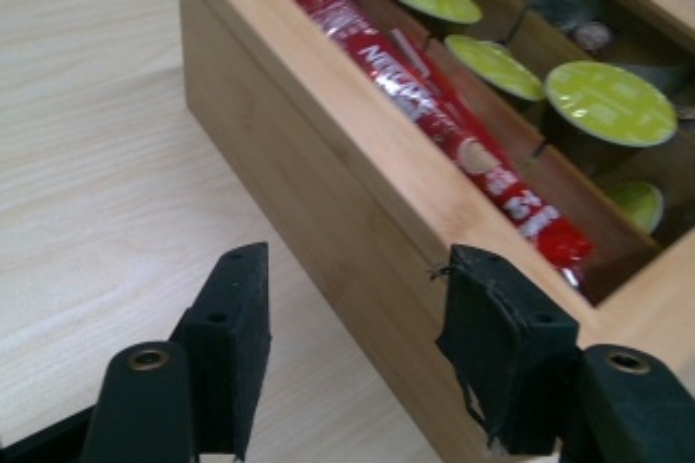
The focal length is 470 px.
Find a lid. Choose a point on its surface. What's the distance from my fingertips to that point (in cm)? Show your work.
Where the fingertips would meet: pixel (360, 290), depth ≈ 11.4 cm
Lid: pixel (602, 98), depth ≈ 19.3 cm
Ahead = object depth − fingertip depth = 19.3 − 11.4 = 7.9 cm
Right of the fingertips ≈ 10.7 cm
Down from the fingertips ≈ -7.4 cm
Total distance = √(ahead² + right² + down²) = √(7.9² + 10.7² + (-7.4)²) = 15.2 cm
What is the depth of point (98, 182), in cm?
22.3
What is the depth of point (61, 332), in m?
0.184
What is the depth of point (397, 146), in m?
0.148
